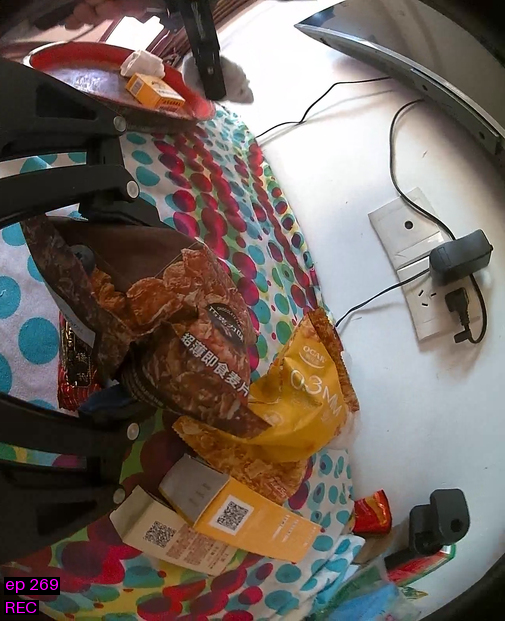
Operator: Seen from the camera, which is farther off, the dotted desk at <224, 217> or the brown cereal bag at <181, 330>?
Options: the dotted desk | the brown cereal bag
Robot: the dotted desk
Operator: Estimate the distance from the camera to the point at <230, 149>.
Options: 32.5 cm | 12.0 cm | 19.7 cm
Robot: 32.5 cm
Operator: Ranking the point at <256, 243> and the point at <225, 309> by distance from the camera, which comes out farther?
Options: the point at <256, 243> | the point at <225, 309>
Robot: the point at <256, 243>
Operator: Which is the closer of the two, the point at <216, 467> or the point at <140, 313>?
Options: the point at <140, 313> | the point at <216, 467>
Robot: the point at <140, 313>
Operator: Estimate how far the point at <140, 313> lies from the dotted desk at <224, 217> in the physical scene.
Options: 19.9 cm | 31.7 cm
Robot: 19.9 cm
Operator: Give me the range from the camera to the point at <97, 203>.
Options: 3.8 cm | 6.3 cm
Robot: 6.3 cm
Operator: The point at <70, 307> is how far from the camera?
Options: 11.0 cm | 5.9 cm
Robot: 5.9 cm
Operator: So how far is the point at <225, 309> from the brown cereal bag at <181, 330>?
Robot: 2.0 cm
